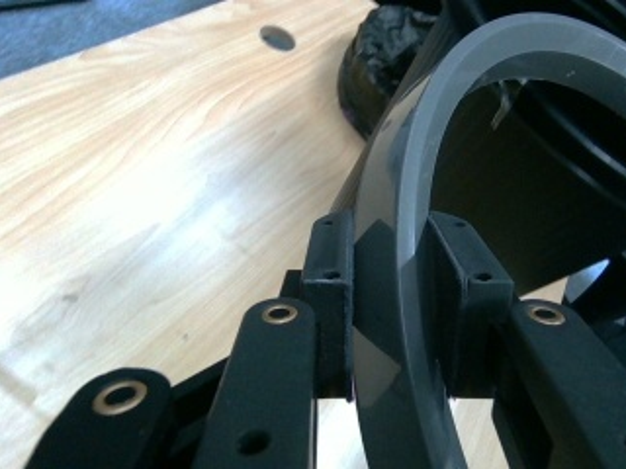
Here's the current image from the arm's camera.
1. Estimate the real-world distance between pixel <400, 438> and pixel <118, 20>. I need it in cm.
156.5
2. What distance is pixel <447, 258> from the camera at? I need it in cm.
8.2
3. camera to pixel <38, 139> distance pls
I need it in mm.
394
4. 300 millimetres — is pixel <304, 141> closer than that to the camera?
no
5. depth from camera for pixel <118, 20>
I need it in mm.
1344
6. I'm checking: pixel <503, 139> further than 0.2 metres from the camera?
yes
